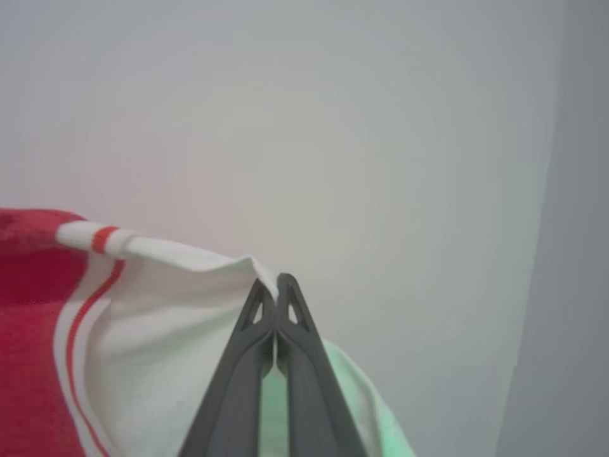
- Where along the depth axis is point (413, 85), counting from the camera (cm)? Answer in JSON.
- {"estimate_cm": 31.2}
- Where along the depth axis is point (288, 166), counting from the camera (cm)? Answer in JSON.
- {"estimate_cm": 29.0}
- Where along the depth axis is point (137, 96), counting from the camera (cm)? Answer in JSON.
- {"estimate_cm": 26.1}
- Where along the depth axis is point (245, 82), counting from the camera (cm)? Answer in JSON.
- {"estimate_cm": 27.6}
